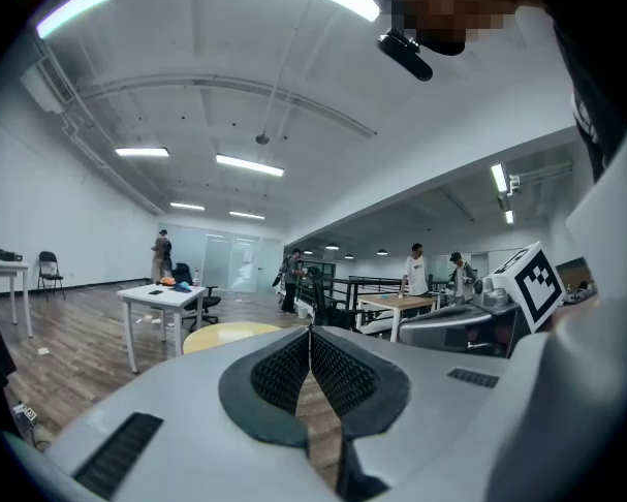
Along the camera's viewing axis, the point at x=332, y=164 is 3.52 metres out.
From the lens, the point at x=349, y=126 is about 2.11 metres away.
The point at x=386, y=118 lies at roughly 1.93 metres from the camera.
The z-distance from the camera to the point at x=254, y=108 is 2.01 metres.
From the lens, the point at x=340, y=153 is about 3.10 metres away.
Measured from the camera, the point at x=169, y=205 is 4.75 metres away.
